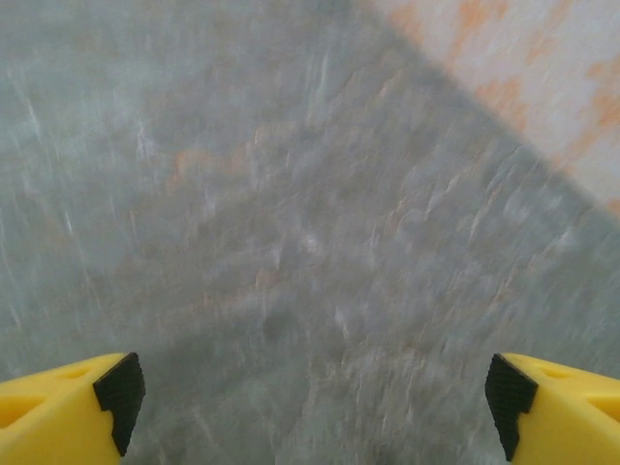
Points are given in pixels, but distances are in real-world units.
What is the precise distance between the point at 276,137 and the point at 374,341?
0.13 m

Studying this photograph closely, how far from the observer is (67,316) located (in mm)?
142

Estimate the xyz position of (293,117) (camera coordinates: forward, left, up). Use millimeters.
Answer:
(230, 13, 68)

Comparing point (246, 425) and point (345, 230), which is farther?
point (345, 230)

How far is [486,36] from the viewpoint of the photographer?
30.8 cm

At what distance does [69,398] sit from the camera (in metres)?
0.07

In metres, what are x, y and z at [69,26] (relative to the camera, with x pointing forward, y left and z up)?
(0.262, 0.171, 0.142)

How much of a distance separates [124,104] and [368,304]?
0.18 m

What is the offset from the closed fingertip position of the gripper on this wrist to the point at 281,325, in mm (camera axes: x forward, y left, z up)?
(57, 13, -3)

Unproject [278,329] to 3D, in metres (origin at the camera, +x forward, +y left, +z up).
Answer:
(0.149, 0.014, -0.040)

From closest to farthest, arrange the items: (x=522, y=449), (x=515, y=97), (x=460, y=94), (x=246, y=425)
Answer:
(x=522, y=449)
(x=246, y=425)
(x=460, y=94)
(x=515, y=97)

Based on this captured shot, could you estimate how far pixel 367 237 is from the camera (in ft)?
0.60

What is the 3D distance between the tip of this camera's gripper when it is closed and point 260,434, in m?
0.05

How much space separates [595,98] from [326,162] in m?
0.19

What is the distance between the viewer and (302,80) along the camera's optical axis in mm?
256

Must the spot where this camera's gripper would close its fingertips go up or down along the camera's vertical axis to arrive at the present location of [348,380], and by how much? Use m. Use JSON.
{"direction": "down", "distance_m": 0.021}

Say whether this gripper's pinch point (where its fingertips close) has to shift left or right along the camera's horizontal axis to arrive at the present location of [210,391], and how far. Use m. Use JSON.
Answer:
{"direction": "left", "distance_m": 0.037}

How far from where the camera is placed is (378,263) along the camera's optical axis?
0.17 meters

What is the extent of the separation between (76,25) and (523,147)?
316 mm

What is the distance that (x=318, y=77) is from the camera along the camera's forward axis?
261 mm

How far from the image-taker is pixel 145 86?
0.23 meters

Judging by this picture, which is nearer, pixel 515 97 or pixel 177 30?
pixel 177 30

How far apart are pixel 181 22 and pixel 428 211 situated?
0.767 feet

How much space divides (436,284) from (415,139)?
101 mm

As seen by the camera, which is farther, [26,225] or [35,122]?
[35,122]

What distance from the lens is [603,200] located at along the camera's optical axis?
254 millimetres

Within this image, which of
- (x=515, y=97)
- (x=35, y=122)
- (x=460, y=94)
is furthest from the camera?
(x=515, y=97)
